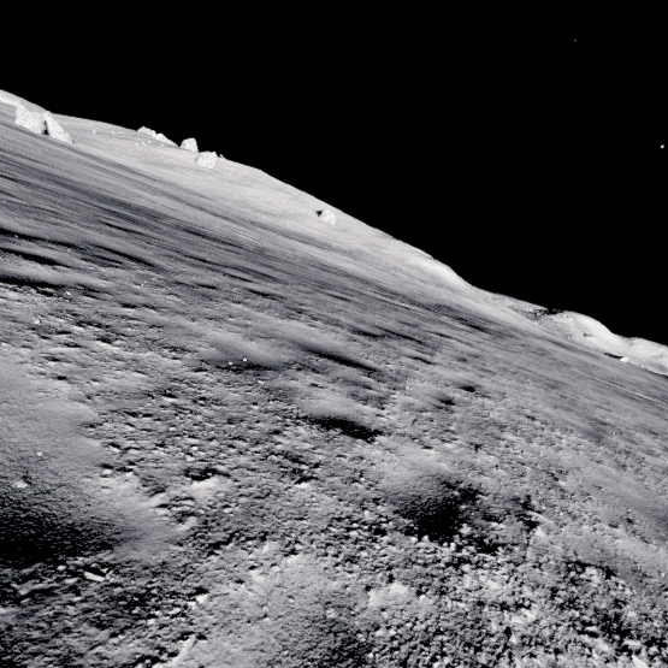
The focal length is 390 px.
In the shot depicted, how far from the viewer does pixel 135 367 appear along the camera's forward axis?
281 cm

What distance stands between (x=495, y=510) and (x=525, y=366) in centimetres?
1042

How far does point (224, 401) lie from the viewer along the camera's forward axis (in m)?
2.82

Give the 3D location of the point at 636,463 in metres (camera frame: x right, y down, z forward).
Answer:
(4.32, 1.87, 5.52)

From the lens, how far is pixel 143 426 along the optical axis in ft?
7.14

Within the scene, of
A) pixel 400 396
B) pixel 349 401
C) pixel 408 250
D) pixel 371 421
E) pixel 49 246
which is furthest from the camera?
pixel 408 250

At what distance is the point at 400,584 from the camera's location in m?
1.75

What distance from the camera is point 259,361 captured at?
3882 millimetres

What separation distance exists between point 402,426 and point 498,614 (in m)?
1.89

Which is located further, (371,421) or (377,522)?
(371,421)

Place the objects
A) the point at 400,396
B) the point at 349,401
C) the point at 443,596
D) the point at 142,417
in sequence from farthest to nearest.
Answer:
the point at 400,396, the point at 349,401, the point at 142,417, the point at 443,596

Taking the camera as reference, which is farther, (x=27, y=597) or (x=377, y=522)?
(x=377, y=522)

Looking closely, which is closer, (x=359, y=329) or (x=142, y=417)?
(x=142, y=417)

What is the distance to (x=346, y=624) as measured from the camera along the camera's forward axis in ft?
4.78

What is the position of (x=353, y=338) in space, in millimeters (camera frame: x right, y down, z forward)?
(324, 95, 6600)

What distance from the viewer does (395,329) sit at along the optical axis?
9.47 metres

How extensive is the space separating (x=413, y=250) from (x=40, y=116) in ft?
201

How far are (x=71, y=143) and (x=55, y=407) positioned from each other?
204 ft

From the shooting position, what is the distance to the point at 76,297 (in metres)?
3.71

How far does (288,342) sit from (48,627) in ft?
12.9

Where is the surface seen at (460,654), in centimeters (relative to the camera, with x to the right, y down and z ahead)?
(51, 130, 152)

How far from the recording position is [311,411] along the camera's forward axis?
10.5 ft

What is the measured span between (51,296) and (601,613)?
15.5 ft
